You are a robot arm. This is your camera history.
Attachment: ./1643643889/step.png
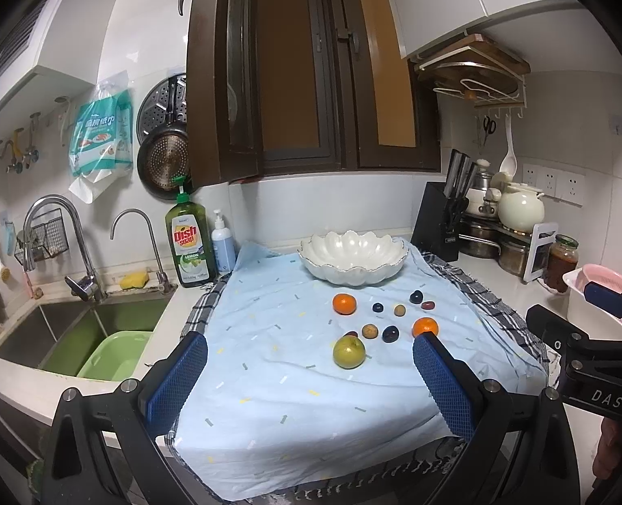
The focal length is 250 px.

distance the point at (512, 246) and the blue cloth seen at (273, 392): 705 mm
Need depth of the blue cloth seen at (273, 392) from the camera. 296 mm
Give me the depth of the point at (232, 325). 449 mm
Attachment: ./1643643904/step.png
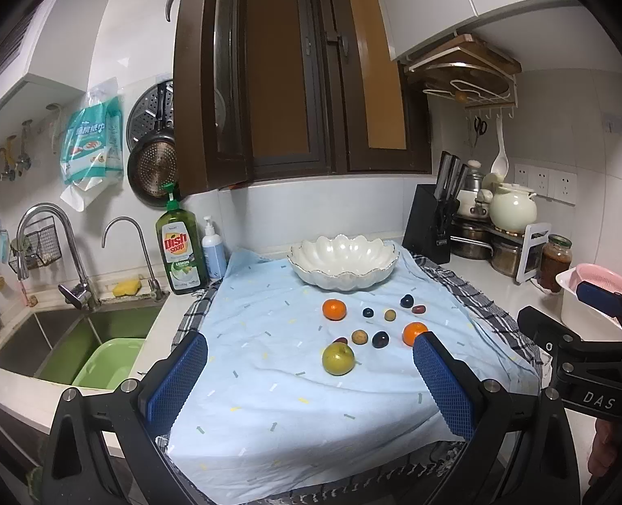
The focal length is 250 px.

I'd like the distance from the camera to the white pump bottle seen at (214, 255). 644 mm
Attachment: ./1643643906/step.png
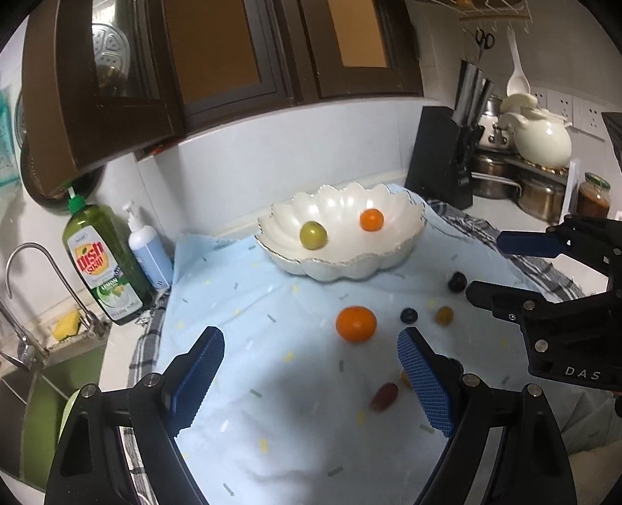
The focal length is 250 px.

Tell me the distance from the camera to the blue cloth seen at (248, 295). 373 mm
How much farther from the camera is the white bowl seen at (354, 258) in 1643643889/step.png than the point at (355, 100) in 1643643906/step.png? 213 mm
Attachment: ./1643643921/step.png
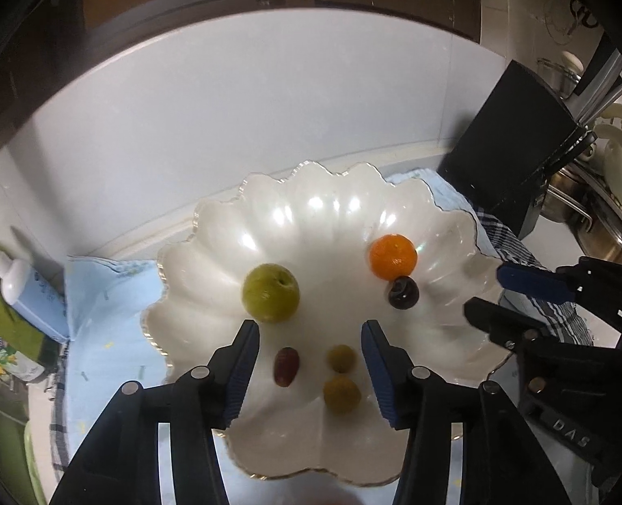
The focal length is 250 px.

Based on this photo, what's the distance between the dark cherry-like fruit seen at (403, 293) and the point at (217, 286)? 166 mm
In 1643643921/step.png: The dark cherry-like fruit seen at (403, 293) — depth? 197 mm
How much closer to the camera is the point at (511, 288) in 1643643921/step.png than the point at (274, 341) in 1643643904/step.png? 292 mm
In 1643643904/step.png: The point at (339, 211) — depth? 765 mm
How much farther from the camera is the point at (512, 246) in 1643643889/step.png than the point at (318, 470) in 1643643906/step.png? 390 mm
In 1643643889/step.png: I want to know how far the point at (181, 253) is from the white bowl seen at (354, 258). 477 mm
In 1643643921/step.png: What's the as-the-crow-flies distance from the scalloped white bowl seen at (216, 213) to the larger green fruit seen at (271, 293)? 105 mm
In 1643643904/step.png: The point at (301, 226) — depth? 755 mm
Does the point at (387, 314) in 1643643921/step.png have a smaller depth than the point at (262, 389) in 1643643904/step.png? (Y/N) Y
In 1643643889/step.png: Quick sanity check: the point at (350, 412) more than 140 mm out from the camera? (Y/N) Y
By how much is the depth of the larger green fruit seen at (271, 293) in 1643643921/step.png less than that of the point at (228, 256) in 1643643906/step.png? 287 mm
